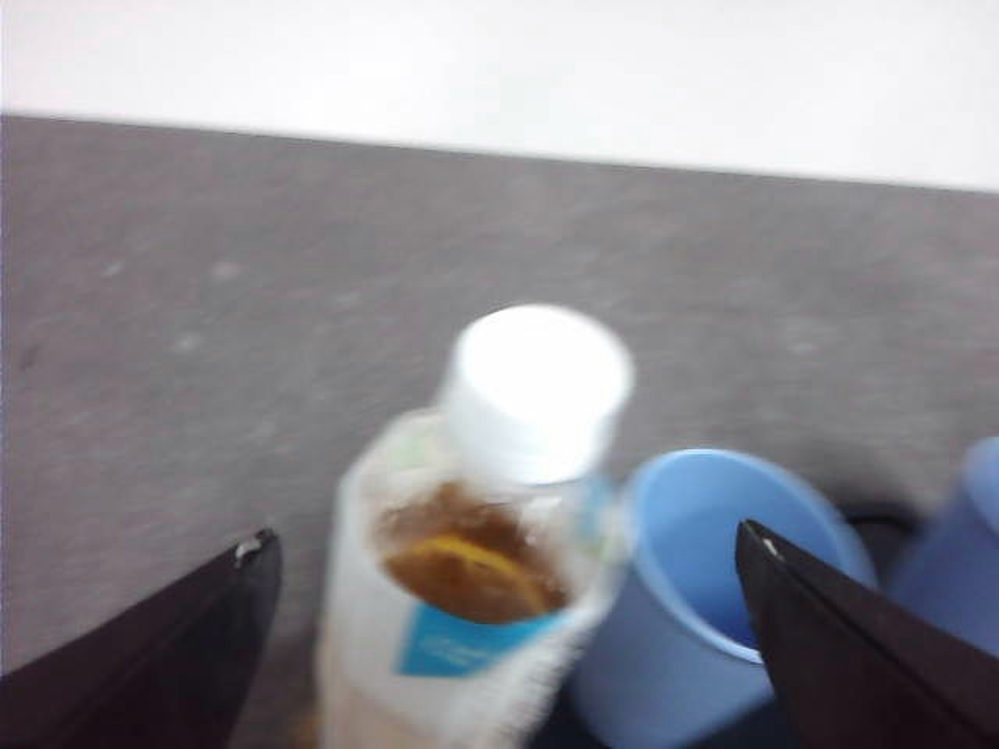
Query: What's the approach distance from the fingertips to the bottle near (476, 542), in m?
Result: It's 0.016 m.
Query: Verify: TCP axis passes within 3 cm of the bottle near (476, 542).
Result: yes
